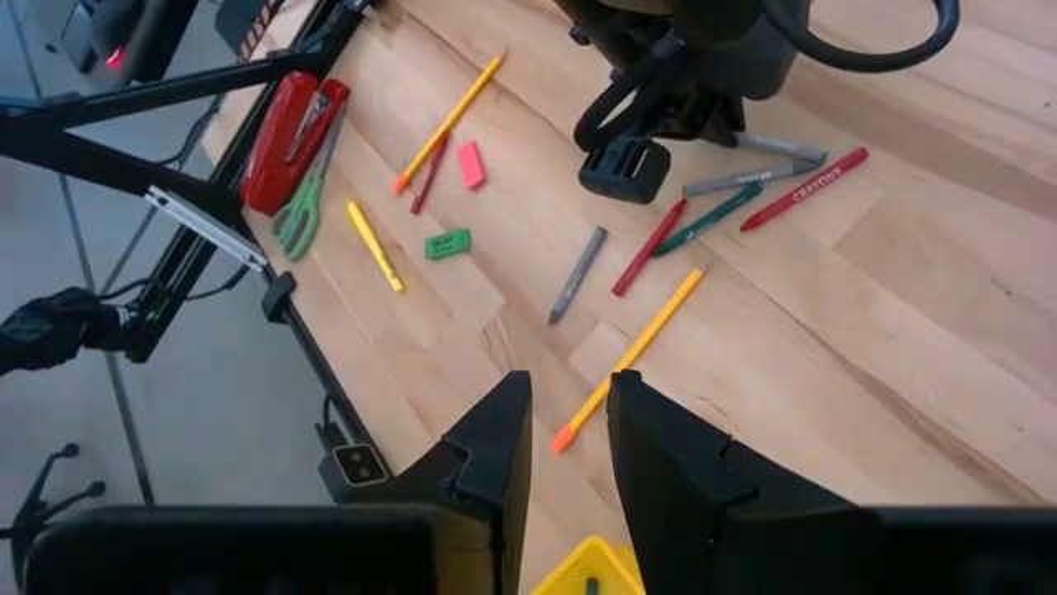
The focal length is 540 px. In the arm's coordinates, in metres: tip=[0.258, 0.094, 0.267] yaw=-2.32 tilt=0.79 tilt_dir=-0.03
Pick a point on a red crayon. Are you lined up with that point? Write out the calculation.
Red crayon: at (849, 162)
Spot straight below the gripper: (781, 407)
Error right in the image: about 0.053 m
Error up in the image: about 0.153 m
Image right, in the arm's axes = (cos(yaw), sin(yaw)) = (cos(-2.32), sin(-2.32)) = (-0.681, -0.732)
Image up, in the arm's axes = (-sin(yaw), cos(yaw)) = (0.732, -0.681)
Move = error right * image right + error up * image up = 0.053 * (-0.681, -0.732) + 0.153 * (0.732, -0.681) = (0.076, -0.143) m
Goal = tip + move = (0.258, 0.094) + (0.076, -0.143) = (0.334, -0.049) m
Distance to move = sqrt(0.076^2 + (-0.143)^2) = 0.162 m
Lined up (within 0.02 m)? 0.162 >= 0.02, so no
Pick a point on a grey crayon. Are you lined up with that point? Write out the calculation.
Grey crayon: at (600, 233)
Spot straight below the gripper: (781, 407)
Error right in the image: about -0.120 m
Error up in the image: about 0.135 m
Image right, in the arm's axes = (cos(yaw), sin(yaw)) = (cos(-2.32), sin(-2.32)) = (-0.681, -0.732)
Image up, in the arm's axes = (-sin(yaw), cos(yaw)) = (0.732, -0.681)
Move = error right * image right + error up * image up = -0.120 * (-0.681, -0.732) + 0.135 * (0.732, -0.681) = (0.181, -0.004) m
Goal = tip + move = (0.258, 0.094) + (0.181, -0.004) = (0.439, 0.090) m
Distance to move = sqrt(0.181^2 + (-0.004)^2) = 0.181 m
Lined up (within 0.02 m)? 0.181 >= 0.02, so no
